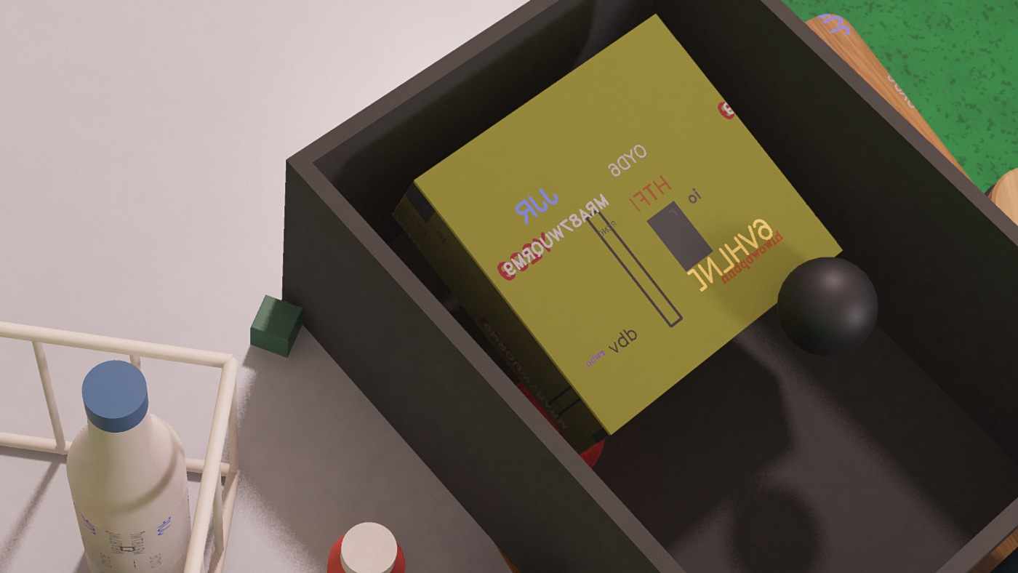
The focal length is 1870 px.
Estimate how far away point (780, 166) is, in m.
1.189
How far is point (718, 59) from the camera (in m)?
1.175
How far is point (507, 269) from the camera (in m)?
1.029
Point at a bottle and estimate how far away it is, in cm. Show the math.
Position in the image: (128, 478)
Opposite edges: (67, 473), (184, 463)
Size in the image = √((184 - 67)² + (473 - 463)²) = 117 px
Actual size ≈ 5.8 cm
Depth = focal length · actual size / size in the image = 1870 · 5.8 / 117 = 92.7 cm
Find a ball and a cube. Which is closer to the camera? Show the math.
Ball: pixel (827, 306), depth ≈ 102.4 cm
Cube: pixel (276, 326), depth ≈ 113.0 cm
Depths: 102.4 < 113.0
Closer: ball
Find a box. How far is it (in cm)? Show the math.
Position in the image: (613, 232)
Opposite edges: (482, 331), (743, 125)
Size in the image = √((743 - 482)² + (331 - 125)²) = 333 px
Actual size ≈ 19.5 cm
Depth = focal length · actual size / size in the image = 1870 · 19.5 / 333 = 109.5 cm
